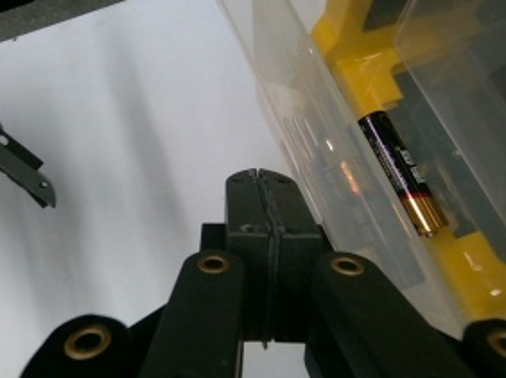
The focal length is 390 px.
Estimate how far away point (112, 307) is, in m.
0.264
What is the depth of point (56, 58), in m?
0.335
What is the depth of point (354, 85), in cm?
17.3
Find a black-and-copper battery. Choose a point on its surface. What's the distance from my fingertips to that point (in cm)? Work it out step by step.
Where the fingertips would meet: at (249, 201), depth ~ 11.2 cm
Black-and-copper battery: at (404, 176), depth ~ 15.9 cm
Forward = object depth - fingertip depth = 15.9 - 11.2 = 4.7 cm
Right of the fingertips ~ 6.7 cm
Down from the fingertips ~ -0.7 cm
Straight-line distance = sqrt(forward**2 + right**2 + down**2) = sqrt(4.7**2 + 6.7**2 + (-0.7)**2) = 8.2 cm
